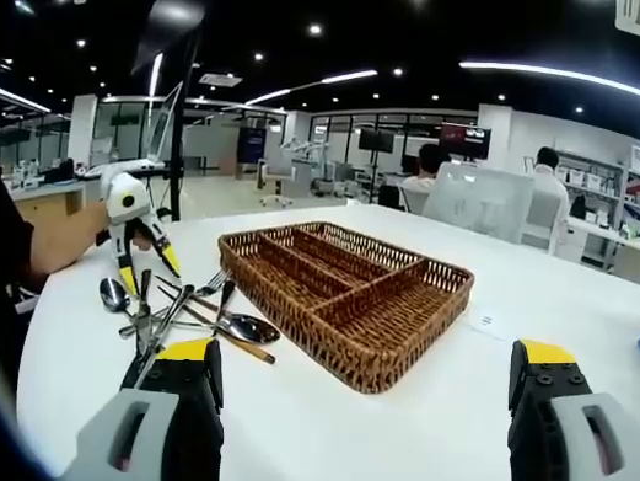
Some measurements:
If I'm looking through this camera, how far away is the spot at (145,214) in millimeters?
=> It's 358 millimetres away.
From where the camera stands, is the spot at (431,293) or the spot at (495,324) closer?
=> The spot at (495,324) is nearer.
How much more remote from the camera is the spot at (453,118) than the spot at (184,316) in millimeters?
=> Just about 4154 millimetres.
